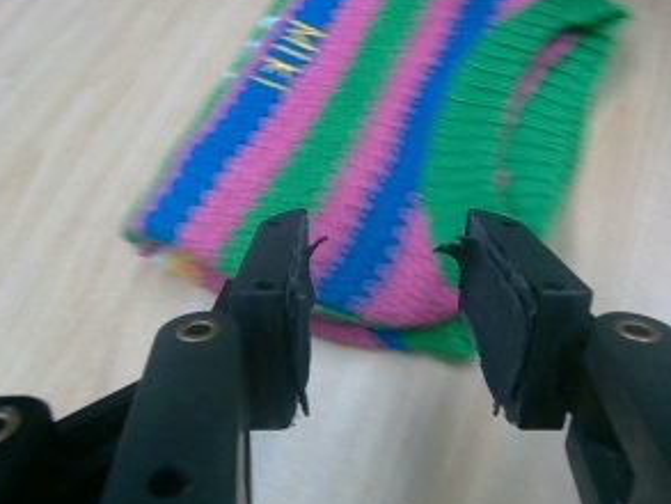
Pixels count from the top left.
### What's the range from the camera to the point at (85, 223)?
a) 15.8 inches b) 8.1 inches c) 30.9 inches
b) 8.1 inches

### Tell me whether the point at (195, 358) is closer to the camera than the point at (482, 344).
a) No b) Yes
b) Yes

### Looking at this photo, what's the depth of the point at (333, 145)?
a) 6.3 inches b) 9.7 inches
a) 6.3 inches

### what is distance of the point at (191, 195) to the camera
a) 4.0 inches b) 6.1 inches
b) 6.1 inches

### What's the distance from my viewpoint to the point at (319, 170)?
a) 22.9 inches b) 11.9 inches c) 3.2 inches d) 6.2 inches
d) 6.2 inches

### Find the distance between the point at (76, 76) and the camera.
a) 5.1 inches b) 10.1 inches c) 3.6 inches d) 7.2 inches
b) 10.1 inches

